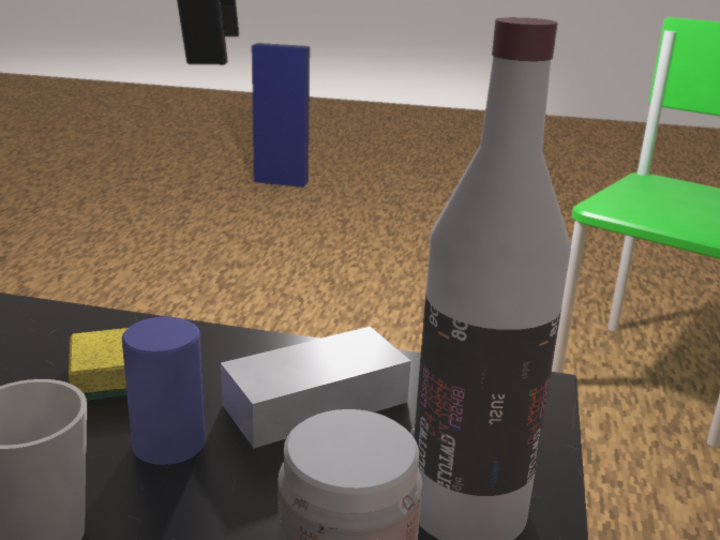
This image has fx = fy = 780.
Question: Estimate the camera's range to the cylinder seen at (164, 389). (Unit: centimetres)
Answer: 50.3 cm

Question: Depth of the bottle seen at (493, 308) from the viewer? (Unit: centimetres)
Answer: 40.5 cm

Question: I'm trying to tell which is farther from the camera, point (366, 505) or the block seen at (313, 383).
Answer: the block seen at (313, 383)

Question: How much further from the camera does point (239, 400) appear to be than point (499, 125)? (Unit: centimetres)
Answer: 16.7 cm

